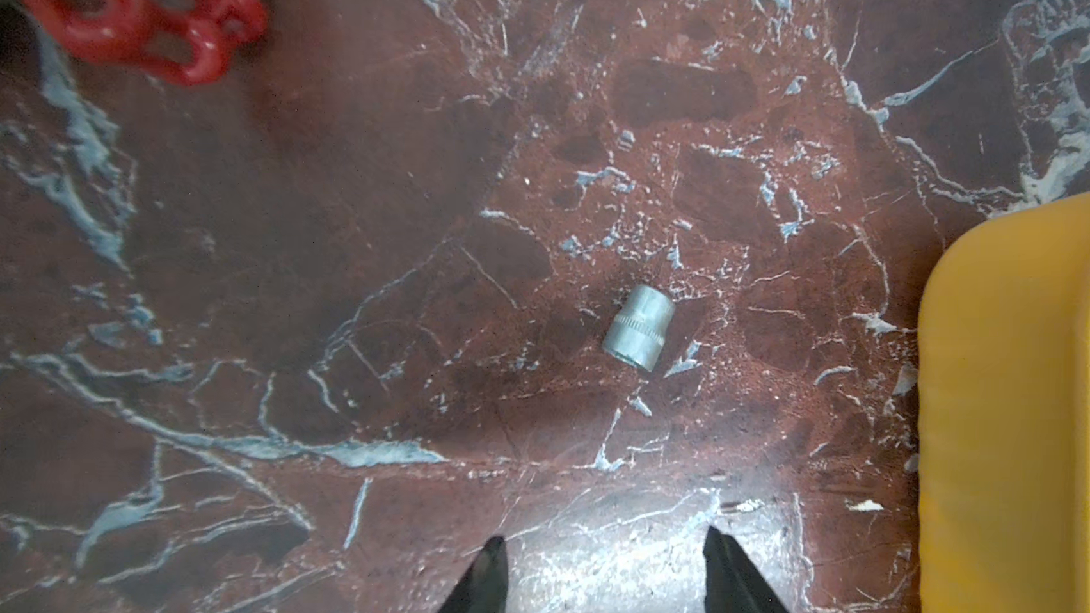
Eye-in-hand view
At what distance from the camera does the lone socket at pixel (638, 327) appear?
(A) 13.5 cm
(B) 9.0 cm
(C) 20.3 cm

(A)

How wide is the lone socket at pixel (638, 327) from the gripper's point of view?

1.7 cm

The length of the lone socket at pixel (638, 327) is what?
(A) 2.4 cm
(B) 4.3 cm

(A)

